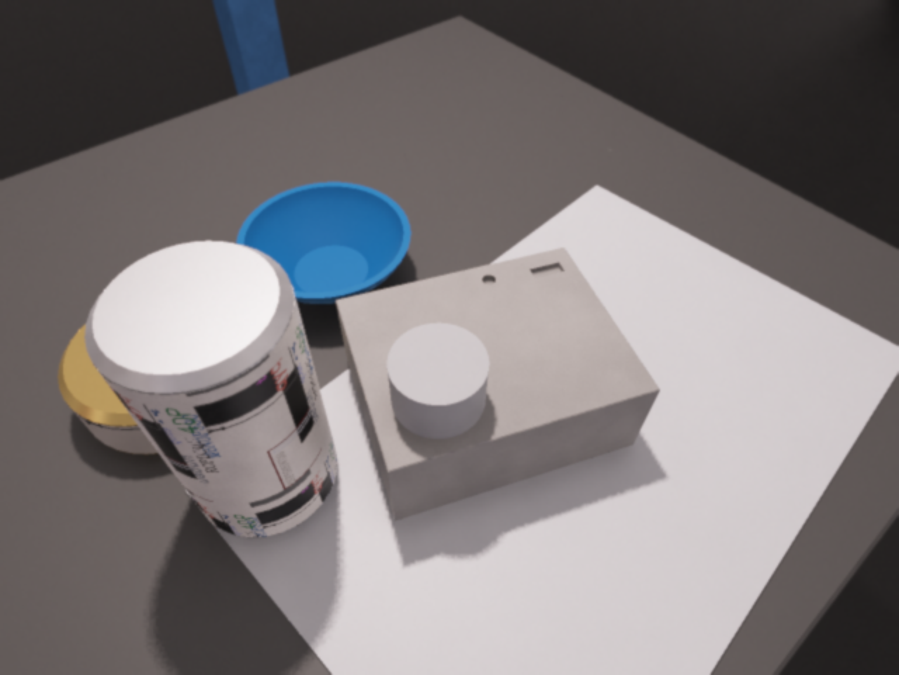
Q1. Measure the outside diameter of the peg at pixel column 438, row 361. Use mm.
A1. Approx. 41 millimeters.

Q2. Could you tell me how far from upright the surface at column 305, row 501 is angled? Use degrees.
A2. Approx. 0 degrees.

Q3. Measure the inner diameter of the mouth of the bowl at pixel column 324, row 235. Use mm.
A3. Approx. 92 millimeters.

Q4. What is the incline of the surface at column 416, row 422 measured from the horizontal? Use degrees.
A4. Approx. 90 degrees.

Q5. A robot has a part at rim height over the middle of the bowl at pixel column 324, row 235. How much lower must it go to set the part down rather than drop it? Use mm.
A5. Approx. 29 millimeters.

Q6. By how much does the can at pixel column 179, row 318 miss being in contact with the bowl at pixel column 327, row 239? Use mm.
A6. Approx. 54 millimeters.

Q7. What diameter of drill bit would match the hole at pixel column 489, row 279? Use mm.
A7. Approx. 7 millimeters.

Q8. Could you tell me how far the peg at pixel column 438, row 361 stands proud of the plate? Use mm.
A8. Approx. 25 millimeters.

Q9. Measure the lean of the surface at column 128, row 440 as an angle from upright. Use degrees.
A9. Approx. 0 degrees.

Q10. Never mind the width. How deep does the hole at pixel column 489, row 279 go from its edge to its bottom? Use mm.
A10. Approx. 4 millimeters.

